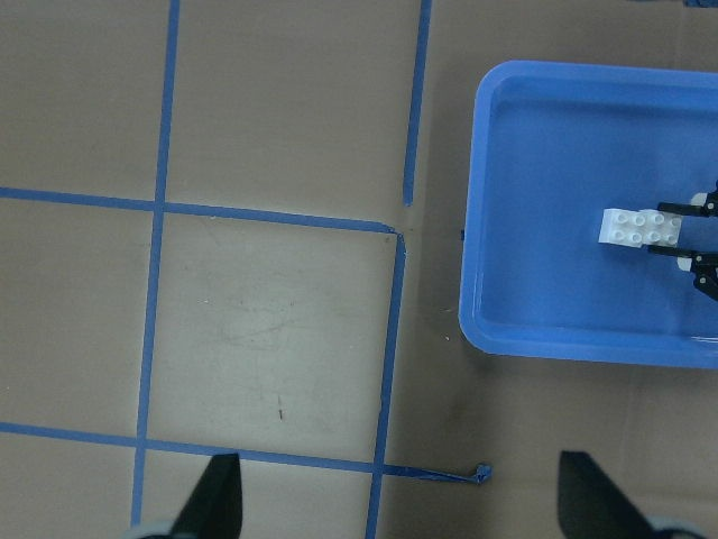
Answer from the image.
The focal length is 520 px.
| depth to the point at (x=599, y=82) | 46 centimeters |
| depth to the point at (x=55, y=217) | 51 centimeters |
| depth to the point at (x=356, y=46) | 50 centimeters |
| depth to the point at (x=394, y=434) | 52 centimeters |
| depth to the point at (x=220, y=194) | 51 centimeters |
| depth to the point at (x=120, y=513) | 53 centimeters |
